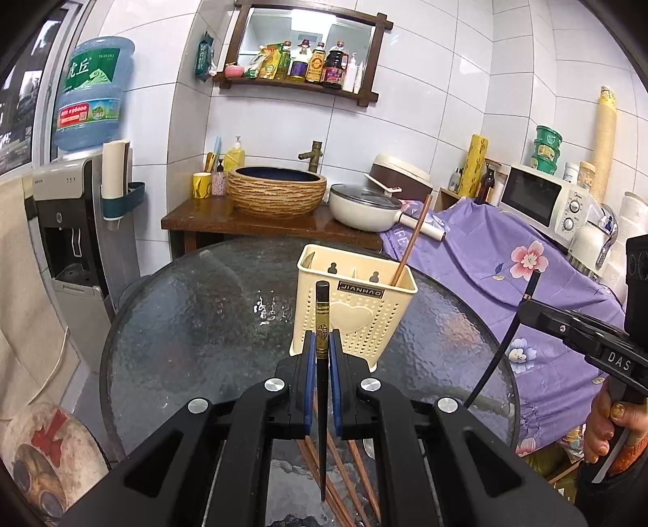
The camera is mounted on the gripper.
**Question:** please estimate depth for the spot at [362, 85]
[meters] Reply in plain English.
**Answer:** Relative to the camera, the spot at [362, 85] sits at a depth of 0.911 m.

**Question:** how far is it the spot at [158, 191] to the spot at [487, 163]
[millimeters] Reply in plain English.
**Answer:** The estimated distance from the spot at [487, 163] to the spot at [158, 191] is 1491 mm.

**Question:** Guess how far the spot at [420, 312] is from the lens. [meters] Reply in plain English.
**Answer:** Looking through the camera, the spot at [420, 312] is about 0.512 m away.

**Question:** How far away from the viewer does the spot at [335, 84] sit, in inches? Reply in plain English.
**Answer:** Along the camera's viewing axis, the spot at [335, 84] is 33.2 in out.

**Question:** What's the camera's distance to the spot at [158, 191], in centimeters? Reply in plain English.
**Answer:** The spot at [158, 191] is at a depth of 71.3 cm.

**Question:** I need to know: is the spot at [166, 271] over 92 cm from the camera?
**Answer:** no

